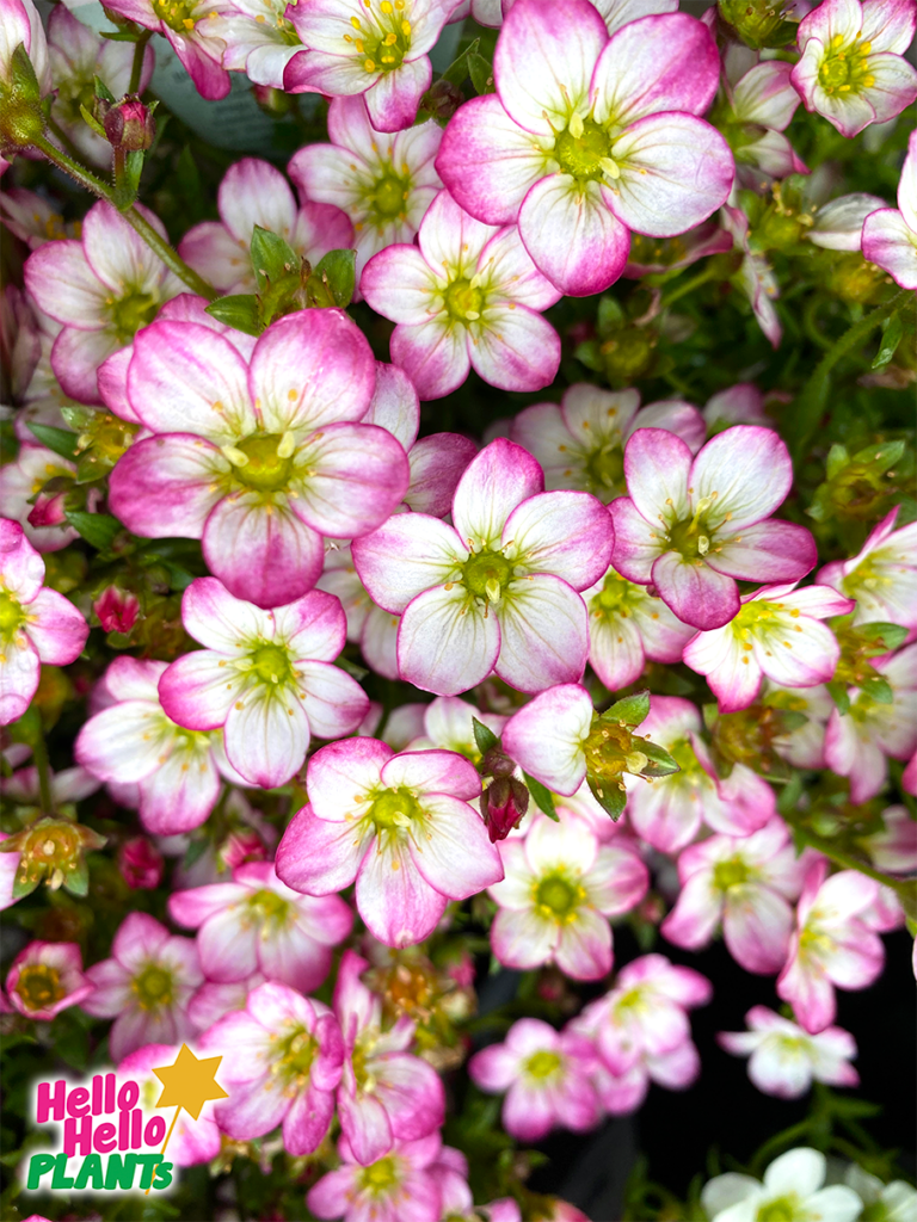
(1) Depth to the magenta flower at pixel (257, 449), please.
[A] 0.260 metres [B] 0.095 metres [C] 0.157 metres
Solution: [B] 0.095 metres
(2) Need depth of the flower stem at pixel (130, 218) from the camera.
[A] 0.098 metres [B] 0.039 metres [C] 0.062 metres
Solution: [A] 0.098 metres
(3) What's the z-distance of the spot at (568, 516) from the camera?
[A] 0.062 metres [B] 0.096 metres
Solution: [B] 0.096 metres
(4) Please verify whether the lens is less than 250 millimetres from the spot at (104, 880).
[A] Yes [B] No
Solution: [A] Yes
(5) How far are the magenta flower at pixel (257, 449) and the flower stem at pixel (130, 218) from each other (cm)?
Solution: 1.9 centimetres
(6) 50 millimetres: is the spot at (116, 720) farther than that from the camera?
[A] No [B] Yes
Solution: [B] Yes
